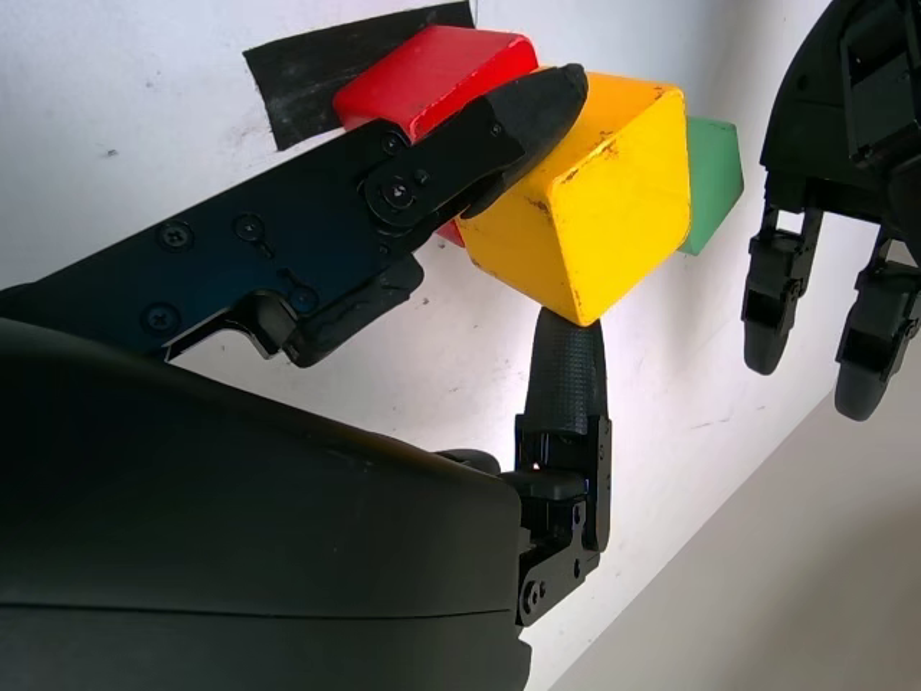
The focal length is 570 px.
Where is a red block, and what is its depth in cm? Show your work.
Position in the image: (432, 71)
Edges: (348, 129), (507, 32)
Apparent span = √((507 − 348)² + (129 − 32)²) = 186 px
Actual span ≈ 5.7 cm
Distance from the camera = focal length × actual span / apparent span = 570 × 5.7 / 186 = 17.5 cm
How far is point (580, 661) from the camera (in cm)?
60.6
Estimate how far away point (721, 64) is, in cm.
30.3
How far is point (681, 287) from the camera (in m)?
0.383
